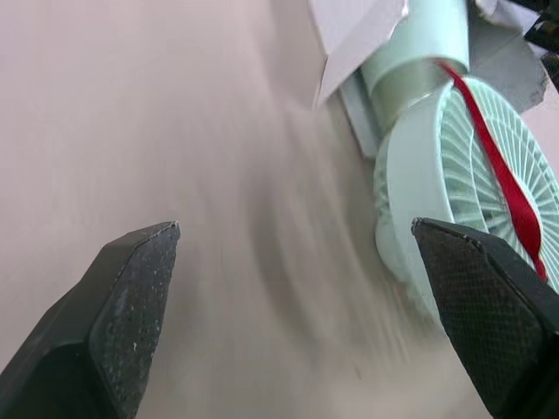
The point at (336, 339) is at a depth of 16 centimetres.
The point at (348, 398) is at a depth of 15 centimetres.
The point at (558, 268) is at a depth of 17 centimetres.
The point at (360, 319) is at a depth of 17 centimetres.
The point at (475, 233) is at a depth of 8 centimetres.
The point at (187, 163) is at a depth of 15 centimetres.
